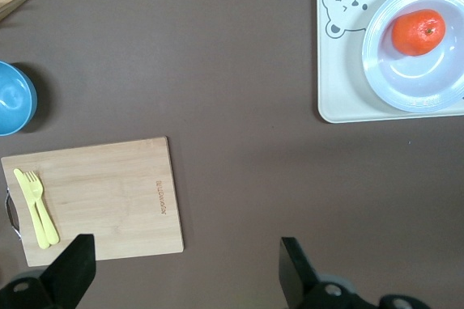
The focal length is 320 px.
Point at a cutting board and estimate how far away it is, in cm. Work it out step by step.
Location: (110, 191)
Endpoints: (17, 213), (175, 194)
Apparent span = sqrt((175 - 17)^2 + (213 - 194)^2) = 159 px
Real span: about 32.6 cm
Depth = focal length * real span / apparent span = 320 * 32.6 / 159 = 65.6 cm
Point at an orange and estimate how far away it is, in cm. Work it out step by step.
Location: (418, 31)
Endpoints: (412, 12), (424, 53)
Apparent span = sqrt((424 - 412)^2 + (53 - 12)^2) = 43 px
Real span: about 7.3 cm
Depth = focal length * real span / apparent span = 320 * 7.3 / 43 = 54.3 cm
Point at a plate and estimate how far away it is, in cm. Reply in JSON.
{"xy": [425, 83], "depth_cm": 57.5}
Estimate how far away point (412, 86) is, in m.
0.58
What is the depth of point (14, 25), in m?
0.58
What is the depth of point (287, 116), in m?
0.59
